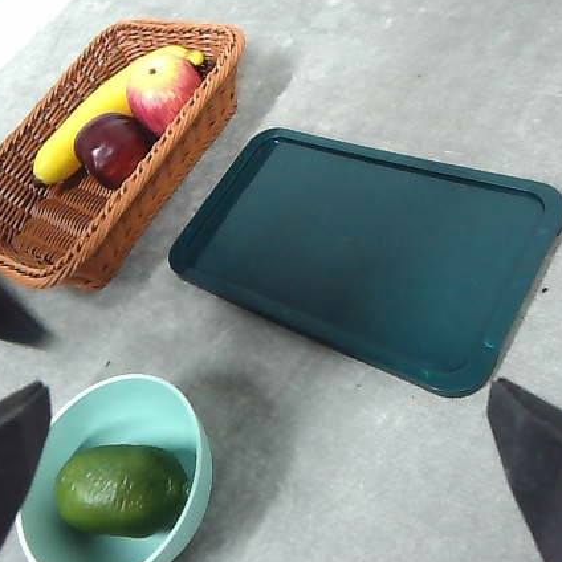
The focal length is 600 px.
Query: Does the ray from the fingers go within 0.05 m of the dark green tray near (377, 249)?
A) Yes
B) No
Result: B)
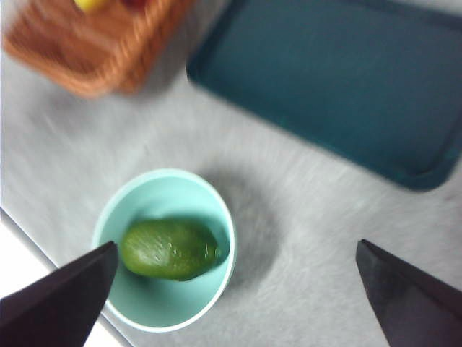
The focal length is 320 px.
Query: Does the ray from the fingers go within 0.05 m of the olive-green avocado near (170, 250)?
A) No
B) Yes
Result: A)
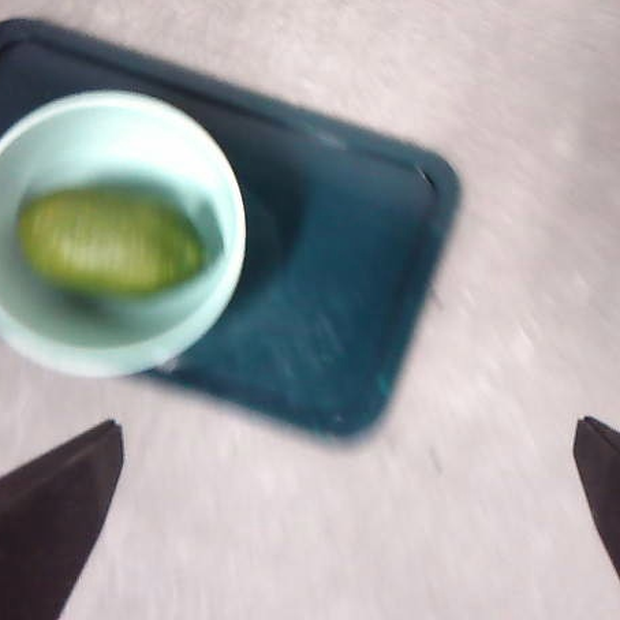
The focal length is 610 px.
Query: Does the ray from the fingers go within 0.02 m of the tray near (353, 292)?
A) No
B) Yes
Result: A)
